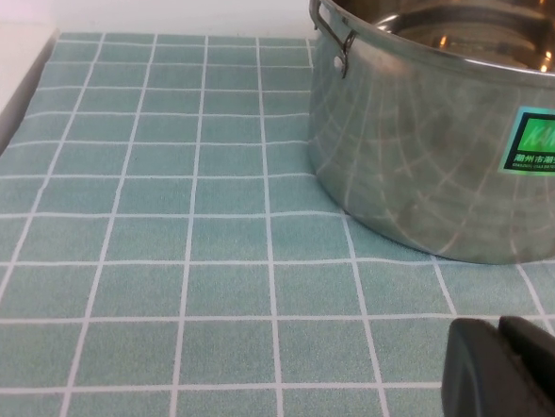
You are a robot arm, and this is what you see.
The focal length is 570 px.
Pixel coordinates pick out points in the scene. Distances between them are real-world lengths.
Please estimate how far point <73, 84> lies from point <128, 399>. 0.33 m.
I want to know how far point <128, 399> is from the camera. 0.27 m.
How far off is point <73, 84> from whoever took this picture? 0.50 m.
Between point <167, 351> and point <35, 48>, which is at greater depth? Point <35, 48>.
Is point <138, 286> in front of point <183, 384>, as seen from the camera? No.
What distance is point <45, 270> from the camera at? 0.33 m.
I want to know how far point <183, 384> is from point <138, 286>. 0.07 m.
